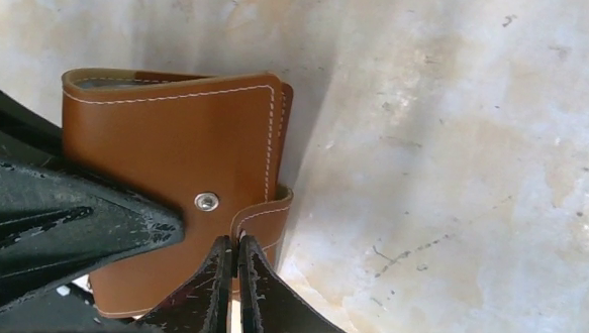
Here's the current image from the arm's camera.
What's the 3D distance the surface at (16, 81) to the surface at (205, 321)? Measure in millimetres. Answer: 225 millimetres
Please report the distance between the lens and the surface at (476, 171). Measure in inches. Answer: 6.2 inches
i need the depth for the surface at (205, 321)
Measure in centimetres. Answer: 7.7 centimetres
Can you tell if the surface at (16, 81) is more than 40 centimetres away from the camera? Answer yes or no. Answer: No
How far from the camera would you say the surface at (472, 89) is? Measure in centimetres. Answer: 15.2 centimetres
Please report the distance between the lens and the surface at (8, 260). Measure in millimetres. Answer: 135 millimetres
